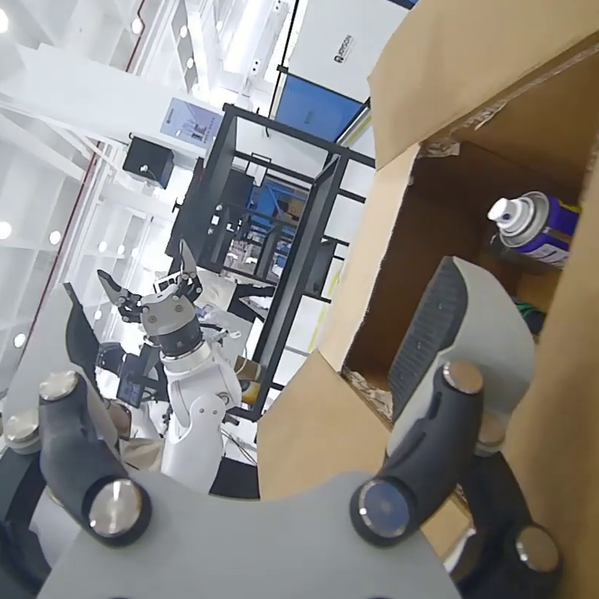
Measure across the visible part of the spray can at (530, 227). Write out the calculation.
Actual span ~ 4.6 cm
Endpoints: (521, 254), (544, 193)
Apparent span = sqrt((544 - 521)**2 + (254 - 193)**2) = 65 px
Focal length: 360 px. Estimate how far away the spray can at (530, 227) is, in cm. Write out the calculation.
Depth = focal length * actual span / apparent span = 360 * 4.6 / 65 = 25.5 cm
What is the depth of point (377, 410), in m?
0.26
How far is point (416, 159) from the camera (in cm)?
33.7
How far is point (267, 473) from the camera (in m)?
0.33
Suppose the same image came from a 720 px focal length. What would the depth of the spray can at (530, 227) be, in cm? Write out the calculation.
Depth = focal length * actual span / apparent span = 720 * 4.6 / 65 = 51.0 cm
